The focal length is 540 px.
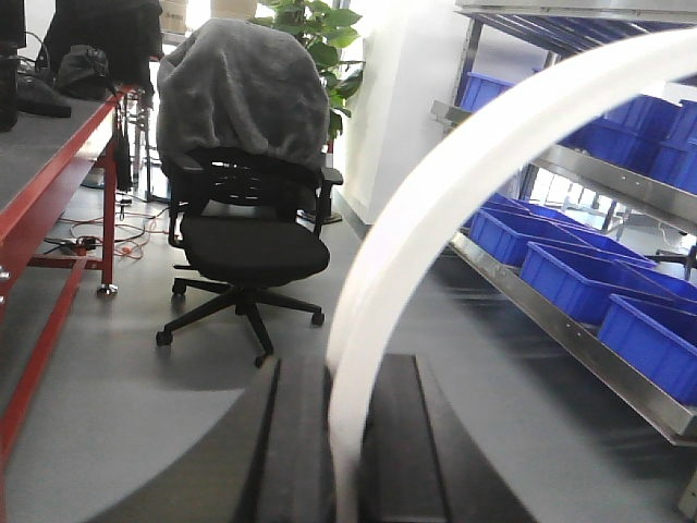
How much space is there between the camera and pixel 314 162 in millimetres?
2102

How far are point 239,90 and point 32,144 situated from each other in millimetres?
853

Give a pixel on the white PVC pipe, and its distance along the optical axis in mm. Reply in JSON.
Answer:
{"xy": [457, 175], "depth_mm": 81}

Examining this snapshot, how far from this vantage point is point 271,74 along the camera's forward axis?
2.011 m

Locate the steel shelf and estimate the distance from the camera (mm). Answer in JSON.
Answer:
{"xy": [576, 342], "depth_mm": 1732}

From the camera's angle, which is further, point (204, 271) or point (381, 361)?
point (204, 271)

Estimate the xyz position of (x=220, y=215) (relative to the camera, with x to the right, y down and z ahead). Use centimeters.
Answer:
(-46.5, -8.8, 212.1)

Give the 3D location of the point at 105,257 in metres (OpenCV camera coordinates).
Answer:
(-0.910, 0.079, 2.104)

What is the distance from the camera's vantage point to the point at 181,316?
1.898 meters

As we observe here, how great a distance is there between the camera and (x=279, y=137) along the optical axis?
6.793 feet

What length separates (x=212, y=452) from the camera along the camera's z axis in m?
0.075

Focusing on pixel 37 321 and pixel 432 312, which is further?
pixel 432 312

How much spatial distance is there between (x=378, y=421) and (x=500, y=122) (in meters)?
0.050

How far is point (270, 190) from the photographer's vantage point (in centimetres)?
211.4

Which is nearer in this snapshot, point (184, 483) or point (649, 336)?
point (184, 483)

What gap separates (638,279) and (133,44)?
2170 mm

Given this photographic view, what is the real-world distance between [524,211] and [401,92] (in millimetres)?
861

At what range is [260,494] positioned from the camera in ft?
0.238

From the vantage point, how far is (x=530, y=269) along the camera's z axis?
2055mm
